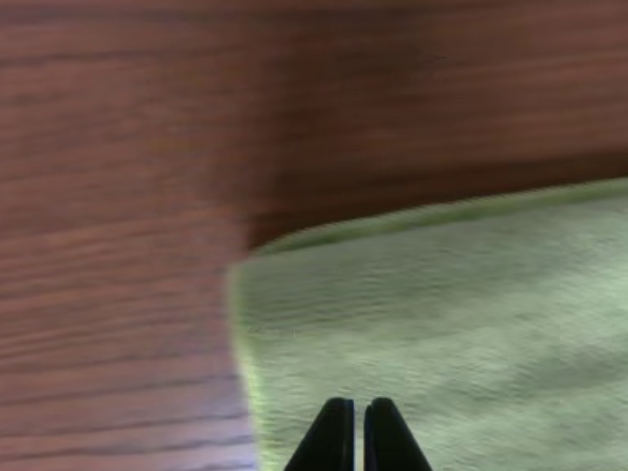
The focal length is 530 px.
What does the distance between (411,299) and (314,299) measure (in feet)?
0.103

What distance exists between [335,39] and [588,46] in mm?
87

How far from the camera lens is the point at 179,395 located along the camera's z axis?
0.182m

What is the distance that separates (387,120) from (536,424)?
0.377 ft

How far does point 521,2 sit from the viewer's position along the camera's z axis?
6.85 inches

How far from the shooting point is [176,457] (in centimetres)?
18.2

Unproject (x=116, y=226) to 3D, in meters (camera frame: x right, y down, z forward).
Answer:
(-0.066, -0.003, 0.183)

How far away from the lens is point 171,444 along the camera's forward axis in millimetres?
183

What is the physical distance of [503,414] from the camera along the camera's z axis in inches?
6.79

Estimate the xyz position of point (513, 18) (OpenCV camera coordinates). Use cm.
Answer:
(6.8, -7.4, 17.4)

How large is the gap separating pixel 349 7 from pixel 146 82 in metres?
0.073

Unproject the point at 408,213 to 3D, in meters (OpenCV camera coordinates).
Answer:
(0.032, -0.007, 0.176)

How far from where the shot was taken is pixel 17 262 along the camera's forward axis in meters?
0.185

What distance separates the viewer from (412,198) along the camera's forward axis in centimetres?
17.7

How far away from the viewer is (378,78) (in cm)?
17.7

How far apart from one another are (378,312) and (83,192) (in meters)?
0.107

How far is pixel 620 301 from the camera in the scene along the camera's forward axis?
0.558 feet
